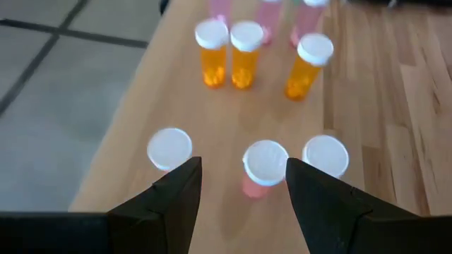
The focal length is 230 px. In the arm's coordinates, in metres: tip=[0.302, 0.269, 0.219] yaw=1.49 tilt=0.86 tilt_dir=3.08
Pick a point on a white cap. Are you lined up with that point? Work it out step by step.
White cap: at (170, 143)
Going straight down, the gripper lands at: (242, 203)
Error right in the picture: about -0.044 m
Error up in the picture: about 0.023 m
Picture right, in the arm's axes = (cos(yaw), sin(yaw)) = (cos(1.49), sin(1.49)) = (0.081, 0.997)
Picture up, in the arm's axes = (-sin(yaw), cos(yaw)) = (-0.997, 0.081)
Move = error right * picture right + error up * picture up = -0.044 * (0.081, 0.997) + 0.023 * (-0.997, 0.081) = (-0.026, -0.042) m
New position = tip + move = (0.302, 0.269) + (-0.026, -0.042) = (0.276, 0.227) m
Distance to move = sqrt((-0.026)^2 + (-0.042)^2) = 0.049 m
Lined up (within 0.02 m)? 0.049 >= 0.02, so no
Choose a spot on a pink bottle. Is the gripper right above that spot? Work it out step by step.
Pink bottle: at (306, 17)
Going straight down, the gripper lands at: (242, 203)
Error right in the picture: about 0.067 m
Error up in the picture: about 0.168 m
Picture right, in the arm's axes = (cos(yaw), sin(yaw)) = (cos(1.49), sin(1.49)) = (0.081, 0.997)
Picture up, in the arm's axes = (-sin(yaw), cos(yaw)) = (-0.997, 0.081)
Move = error right * picture right + error up * picture up = 0.067 * (0.081, 0.997) + 0.168 * (-0.997, 0.081) = (-0.162, 0.080) m
New position = tip + move = (0.302, 0.269) + (-0.162, 0.080) = (0.140, 0.349) m
Distance to move = sqrt((-0.162)^2 + 0.080^2) = 0.181 m
Lined up (within 0.02 m)? 0.181 >= 0.02, so no
